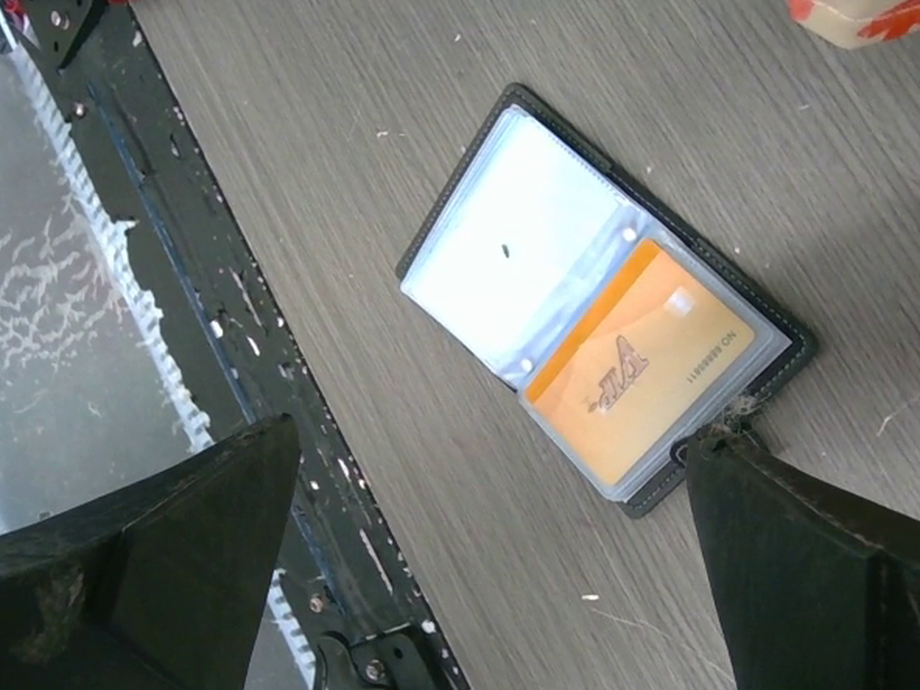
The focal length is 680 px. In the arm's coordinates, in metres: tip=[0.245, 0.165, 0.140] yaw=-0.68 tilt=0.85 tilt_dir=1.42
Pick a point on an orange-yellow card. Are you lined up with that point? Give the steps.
Orange-yellow card: pixel (654, 340)
Where the gripper would land, going straight down: (653, 358)
Gap right in the picture ≈ 0.001 m
Gap up in the picture ≈ 0.007 m
Picture right, in the arm's axes = (cos(yaw), sin(yaw)) = (cos(-0.68), sin(-0.68)) = (0.778, -0.629)
Picture up, in the arm's axes = (-sin(yaw), cos(yaw)) = (0.629, 0.778)
Move = gap right × picture right + gap up × picture up = 0.001 × (0.778, -0.629) + 0.007 × (0.629, 0.778) = (0.005, 0.005) m
Target = tip + move = (0.245, 0.165) + (0.005, 0.005) = (0.250, 0.170) m
Distance to move = √(0.005² + 0.005²) = 0.007 m
Lined up (within 0.02 m)? 0.007 < 0.02, so yes
